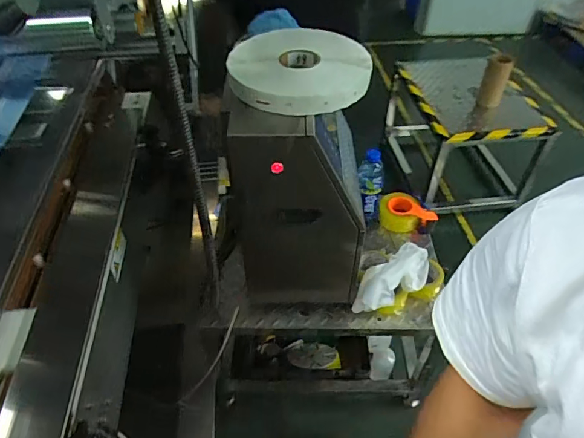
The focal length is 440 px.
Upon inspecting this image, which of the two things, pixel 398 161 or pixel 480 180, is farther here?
pixel 398 161

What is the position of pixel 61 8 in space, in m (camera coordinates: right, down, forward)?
(-0.282, -0.258, 0.540)

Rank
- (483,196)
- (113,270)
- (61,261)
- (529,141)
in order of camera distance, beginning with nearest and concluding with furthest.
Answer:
(113,270) < (61,261) < (529,141) < (483,196)

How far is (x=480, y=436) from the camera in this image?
17.31 inches

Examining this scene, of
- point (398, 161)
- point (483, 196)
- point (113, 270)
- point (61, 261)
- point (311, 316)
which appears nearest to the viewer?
point (113, 270)

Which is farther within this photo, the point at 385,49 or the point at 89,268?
the point at 385,49

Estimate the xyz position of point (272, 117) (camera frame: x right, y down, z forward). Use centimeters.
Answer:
(-3.6, -18.6, 80.2)

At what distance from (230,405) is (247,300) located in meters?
0.404

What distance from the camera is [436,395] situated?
0.460m

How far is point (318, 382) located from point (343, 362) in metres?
0.104

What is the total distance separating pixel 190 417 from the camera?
1261 mm

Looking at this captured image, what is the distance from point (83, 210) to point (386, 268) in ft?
3.645

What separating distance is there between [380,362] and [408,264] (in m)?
0.473

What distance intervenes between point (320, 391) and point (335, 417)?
0.317 ft

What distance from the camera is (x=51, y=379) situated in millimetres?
981

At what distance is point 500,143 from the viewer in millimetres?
1666

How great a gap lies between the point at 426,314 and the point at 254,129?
64.8cm

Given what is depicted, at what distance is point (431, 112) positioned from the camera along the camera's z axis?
1722 mm

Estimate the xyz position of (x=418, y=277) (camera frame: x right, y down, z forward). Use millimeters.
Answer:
(317, 147, 1105)

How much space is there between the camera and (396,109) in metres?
2.247

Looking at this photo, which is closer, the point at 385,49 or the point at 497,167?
the point at 497,167

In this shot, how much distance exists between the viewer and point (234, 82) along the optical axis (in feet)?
2.597

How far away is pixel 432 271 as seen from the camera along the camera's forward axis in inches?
45.57
